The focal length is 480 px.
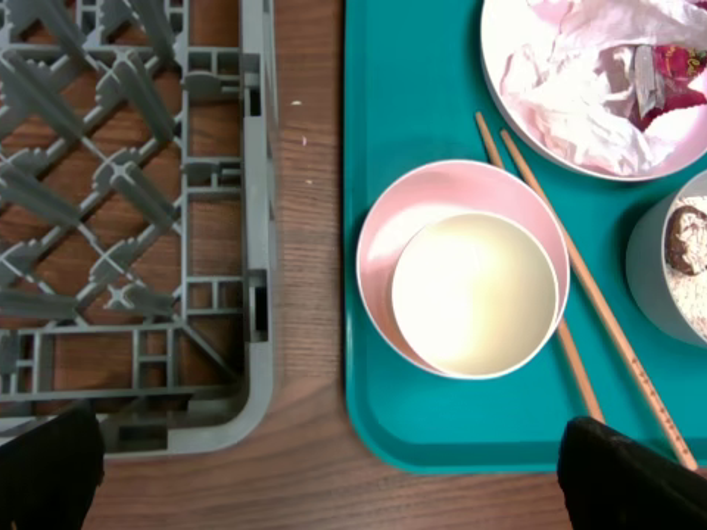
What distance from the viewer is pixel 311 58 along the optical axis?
1.044 feet

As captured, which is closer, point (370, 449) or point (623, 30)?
point (370, 449)

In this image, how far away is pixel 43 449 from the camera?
74 millimetres

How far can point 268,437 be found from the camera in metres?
0.280

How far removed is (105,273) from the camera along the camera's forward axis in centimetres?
26.8

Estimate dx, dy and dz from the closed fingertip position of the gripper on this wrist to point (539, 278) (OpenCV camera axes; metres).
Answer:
(0.096, -0.027, 0.142)

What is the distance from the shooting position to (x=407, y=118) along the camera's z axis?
32.1 centimetres

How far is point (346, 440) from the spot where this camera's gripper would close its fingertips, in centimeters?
20.5

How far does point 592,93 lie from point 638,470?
1.036 feet

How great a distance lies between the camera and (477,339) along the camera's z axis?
25.4cm

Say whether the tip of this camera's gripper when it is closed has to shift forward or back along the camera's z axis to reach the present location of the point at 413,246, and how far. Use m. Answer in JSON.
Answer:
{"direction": "forward", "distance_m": 0.133}

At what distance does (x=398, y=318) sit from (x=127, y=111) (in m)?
0.214

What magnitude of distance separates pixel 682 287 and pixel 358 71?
25.6 cm

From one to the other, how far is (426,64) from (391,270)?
15.6 cm

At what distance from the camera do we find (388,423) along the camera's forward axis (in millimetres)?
291

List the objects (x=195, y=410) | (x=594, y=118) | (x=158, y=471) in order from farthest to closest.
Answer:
(x=594, y=118), (x=158, y=471), (x=195, y=410)

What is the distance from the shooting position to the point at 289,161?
0.306 m

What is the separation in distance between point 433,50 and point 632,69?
12.8cm

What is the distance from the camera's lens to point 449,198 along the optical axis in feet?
0.923

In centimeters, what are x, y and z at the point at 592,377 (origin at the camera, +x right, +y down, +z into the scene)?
(15.5, 7.3, 31.5)

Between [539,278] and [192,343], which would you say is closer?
[539,278]

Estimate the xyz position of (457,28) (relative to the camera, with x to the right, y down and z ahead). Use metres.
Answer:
(0.072, -0.165, 0.336)

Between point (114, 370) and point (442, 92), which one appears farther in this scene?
point (442, 92)

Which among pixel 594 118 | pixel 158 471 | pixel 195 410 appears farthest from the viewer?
pixel 594 118

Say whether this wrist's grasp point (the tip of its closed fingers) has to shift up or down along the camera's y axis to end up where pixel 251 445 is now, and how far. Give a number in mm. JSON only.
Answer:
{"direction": "down", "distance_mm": 72}

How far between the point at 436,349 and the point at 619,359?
0.489 feet

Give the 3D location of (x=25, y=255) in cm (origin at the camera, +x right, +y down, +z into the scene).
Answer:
(-18.4, -0.5, 25.8)
